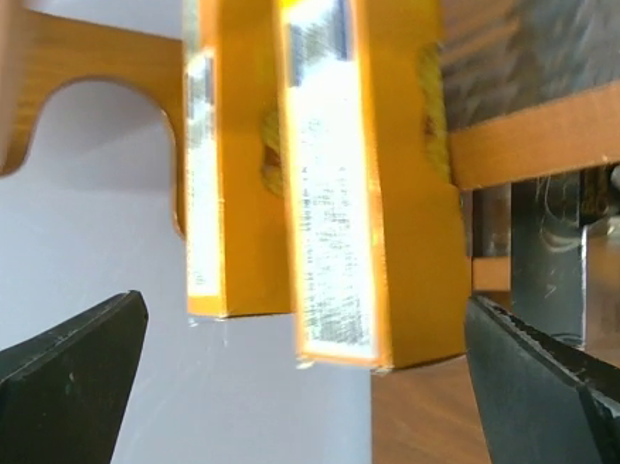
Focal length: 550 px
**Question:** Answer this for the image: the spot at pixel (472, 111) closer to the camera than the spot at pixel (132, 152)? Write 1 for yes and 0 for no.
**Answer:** 1

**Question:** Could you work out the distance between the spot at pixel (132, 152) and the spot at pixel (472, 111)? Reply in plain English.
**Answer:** My estimate is 24.7 cm.

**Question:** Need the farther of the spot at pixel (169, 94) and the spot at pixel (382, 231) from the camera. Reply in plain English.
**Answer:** The spot at pixel (169, 94), it's more distant.

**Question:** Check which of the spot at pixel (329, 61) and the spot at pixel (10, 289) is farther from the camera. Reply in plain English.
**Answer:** I think the spot at pixel (10, 289).

